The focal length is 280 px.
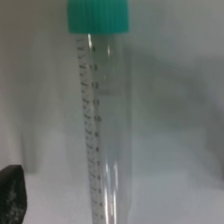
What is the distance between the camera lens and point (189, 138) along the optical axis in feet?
0.405

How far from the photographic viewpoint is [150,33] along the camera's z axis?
111 millimetres

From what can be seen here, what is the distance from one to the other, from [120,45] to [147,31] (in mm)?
12

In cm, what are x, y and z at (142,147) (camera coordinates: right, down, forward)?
(1.4, 1.6, 12.6)

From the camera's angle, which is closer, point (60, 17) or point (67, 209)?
point (60, 17)

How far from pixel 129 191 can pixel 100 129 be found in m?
0.033

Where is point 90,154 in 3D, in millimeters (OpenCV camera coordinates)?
(-9, 19, 128)

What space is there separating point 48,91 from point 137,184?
58 mm

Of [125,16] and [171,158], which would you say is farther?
[171,158]

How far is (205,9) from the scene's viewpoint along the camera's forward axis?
10.8 cm

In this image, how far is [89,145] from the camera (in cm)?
12.7

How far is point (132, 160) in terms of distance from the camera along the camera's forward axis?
12.8 centimetres

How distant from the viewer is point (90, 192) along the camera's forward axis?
5.25 inches

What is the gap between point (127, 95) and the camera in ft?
0.391

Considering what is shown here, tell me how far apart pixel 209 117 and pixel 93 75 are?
0.052 meters

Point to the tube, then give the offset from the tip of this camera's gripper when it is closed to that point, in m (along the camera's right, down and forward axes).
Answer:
(106, 135), offset (-0.010, -0.020, 0.005)

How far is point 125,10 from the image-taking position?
0.104 metres
